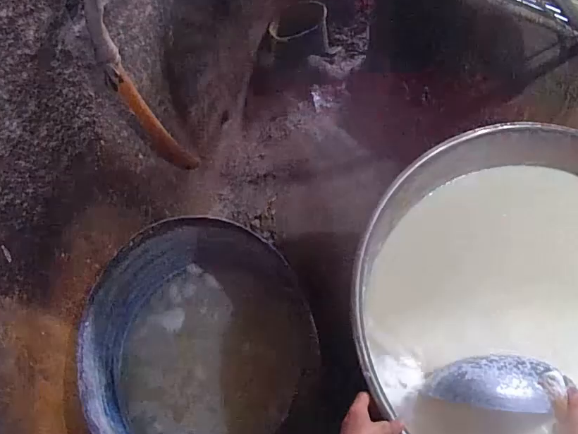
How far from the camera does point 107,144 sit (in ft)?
3.68

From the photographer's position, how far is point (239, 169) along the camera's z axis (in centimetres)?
180.9

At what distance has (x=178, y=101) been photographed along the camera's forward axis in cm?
147.4

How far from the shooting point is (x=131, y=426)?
0.95 metres

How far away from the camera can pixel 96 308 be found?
0.99 metres

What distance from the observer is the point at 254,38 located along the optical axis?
1906 mm

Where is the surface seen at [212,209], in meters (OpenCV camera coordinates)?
(-0.311, -0.034, 1.733)

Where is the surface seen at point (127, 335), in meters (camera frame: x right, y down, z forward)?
(-0.460, 0.297, 1.101)

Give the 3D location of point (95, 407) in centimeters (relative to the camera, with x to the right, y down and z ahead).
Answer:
(-48.0, 40.2, 86.5)

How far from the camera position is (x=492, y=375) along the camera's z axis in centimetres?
55.6

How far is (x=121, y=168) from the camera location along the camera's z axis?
1.21 meters

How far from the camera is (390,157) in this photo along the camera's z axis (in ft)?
5.53
